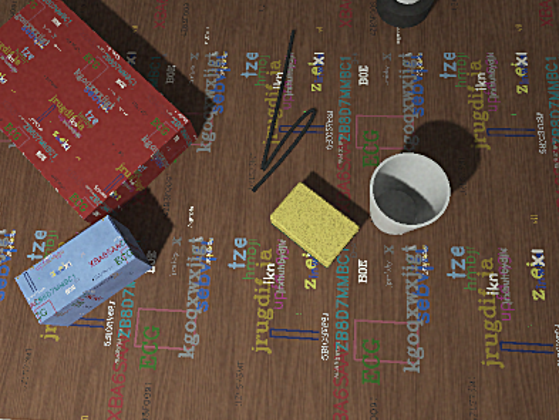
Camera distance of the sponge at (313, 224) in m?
0.629 meters.
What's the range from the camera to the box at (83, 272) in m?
0.578 meters.
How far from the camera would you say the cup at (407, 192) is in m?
0.662 meters.
